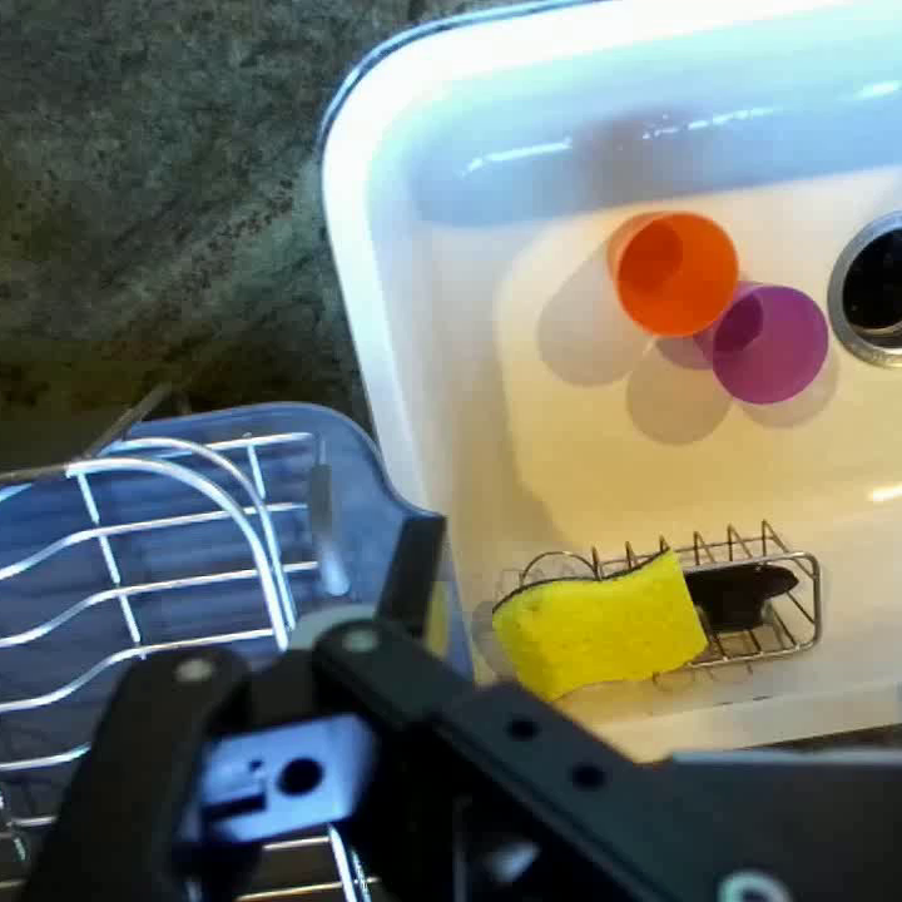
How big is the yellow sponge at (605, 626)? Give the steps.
True size: about 11.5 cm
Edge pixels: (505, 651), (692, 606)
Size in the image = sqrt((692 - 505)^2 + (651 - 606)^2) = 192 px
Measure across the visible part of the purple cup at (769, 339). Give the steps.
True size: about 8.0 cm
Edge pixels: (727, 389), (807, 296)
Size in the image = sqrt((807 - 727)^2 + (389 - 296)^2) = 123 px
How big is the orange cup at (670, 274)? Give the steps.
True size: about 7.8 cm
Edge pixels: (611, 274), (737, 274)
Size in the image = 737 - 611 = 126 px
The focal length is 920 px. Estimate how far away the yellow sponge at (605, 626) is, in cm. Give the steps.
Depth = focal length * true size / size in the image = 920 * 11.5 / 192 = 55.1 cm
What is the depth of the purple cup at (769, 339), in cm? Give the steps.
Depth = focal length * true size / size in the image = 920 * 8.0 / 123 = 59.8 cm
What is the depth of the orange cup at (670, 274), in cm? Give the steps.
Depth = focal length * true size / size in the image = 920 * 7.8 / 126 = 57.0 cm
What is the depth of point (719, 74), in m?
0.560
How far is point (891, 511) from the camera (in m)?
0.689
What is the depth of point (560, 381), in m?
0.664
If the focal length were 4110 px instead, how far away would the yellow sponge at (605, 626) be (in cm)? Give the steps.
Depth = focal length * true size / size in the image = 4110 * 11.5 / 192 = 246.2 cm
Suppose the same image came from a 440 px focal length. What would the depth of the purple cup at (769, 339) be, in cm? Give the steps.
Depth = focal length * true size / size in the image = 440 * 8.0 / 123 = 28.6 cm
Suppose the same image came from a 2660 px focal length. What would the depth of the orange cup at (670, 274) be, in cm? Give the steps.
Depth = focal length * true size / size in the image = 2660 * 7.8 / 126 = 164.7 cm
